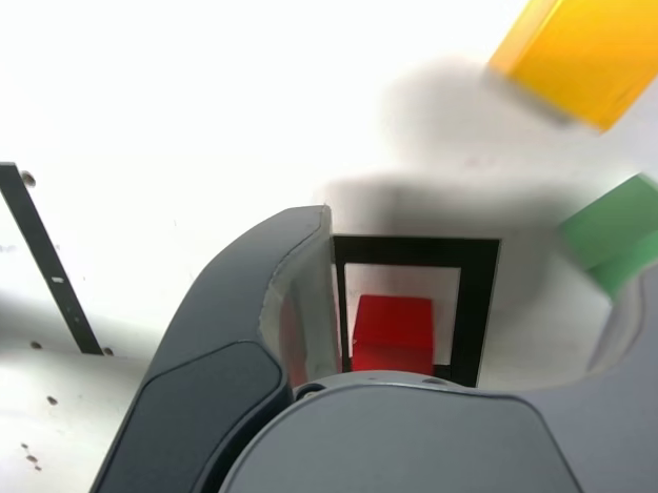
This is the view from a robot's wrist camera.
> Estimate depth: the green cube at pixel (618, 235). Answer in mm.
162 millimeters.
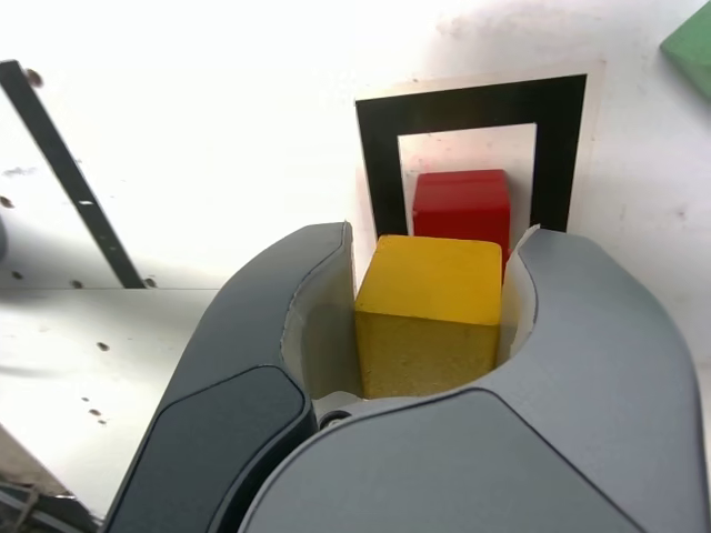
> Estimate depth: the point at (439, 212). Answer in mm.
180 millimeters.
